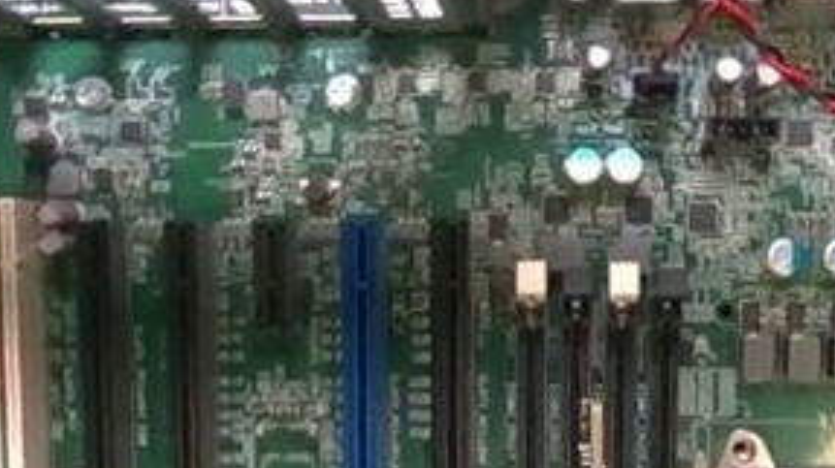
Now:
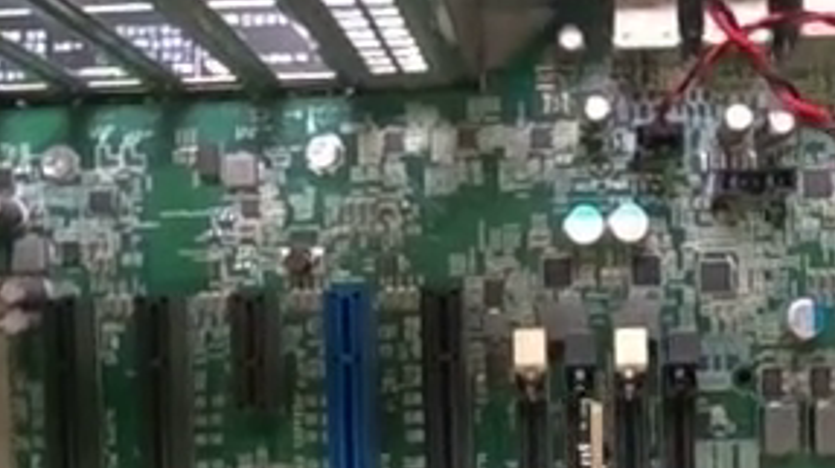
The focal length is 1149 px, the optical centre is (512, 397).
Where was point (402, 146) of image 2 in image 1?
[416, 87]
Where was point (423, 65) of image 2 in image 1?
[438, 12]
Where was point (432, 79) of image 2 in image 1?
[446, 25]
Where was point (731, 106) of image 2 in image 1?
[723, 58]
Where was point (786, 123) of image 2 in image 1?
[773, 76]
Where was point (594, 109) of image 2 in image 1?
[596, 57]
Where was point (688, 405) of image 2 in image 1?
[673, 334]
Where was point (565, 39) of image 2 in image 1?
out of view
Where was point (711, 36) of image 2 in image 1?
out of view
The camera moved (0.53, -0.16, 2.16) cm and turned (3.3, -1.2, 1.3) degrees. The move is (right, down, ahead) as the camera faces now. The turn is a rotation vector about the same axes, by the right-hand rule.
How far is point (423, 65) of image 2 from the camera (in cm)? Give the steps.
Same point in image 1: (438, 12)
Lens distortion: small
Corrected for the turn = (438, 12) rotated by (-3.3, 1.2, -1.3) degrees = (455, 86)
Disparity in x = 455 - 423 = 32 px
Pixels from centre = 455 - 512 = -57 px
Depth = (focal length × move right - pixels from centre × move ahead) / disparity = (1149 × 0.53 - (-57) × 2.16) / 32 = (608.97 - (-123.12)) / 32 = 732.09 / 32 = 22.9 cm
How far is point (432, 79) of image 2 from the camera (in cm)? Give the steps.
Same point in image 1: (446, 25)
Lens distortion: small
Corrected for the turn = (446, 25) rotated by (-3.3, 1.2, -1.3) degrees = (463, 98)
Disparity in x = 463 - 432 = 31 px
Pixels from centre = 463 - 512 = -49 px
Depth = (focal length × move right - pixels from centre × move ahead) / disparity = (1149 × 0.53 - (-49) × 2.16) / 31 = (608.97 - (-105.84)) / 31 = 714.81 / 31 = 23.1 cm
